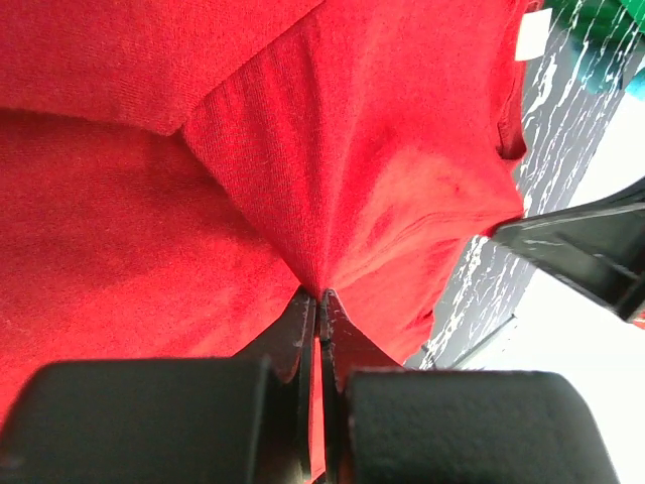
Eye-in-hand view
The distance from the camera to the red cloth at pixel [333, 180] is 145mm.
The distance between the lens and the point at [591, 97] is 396mm.
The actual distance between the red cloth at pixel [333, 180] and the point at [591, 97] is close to 390mm.
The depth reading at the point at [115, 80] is 105mm.
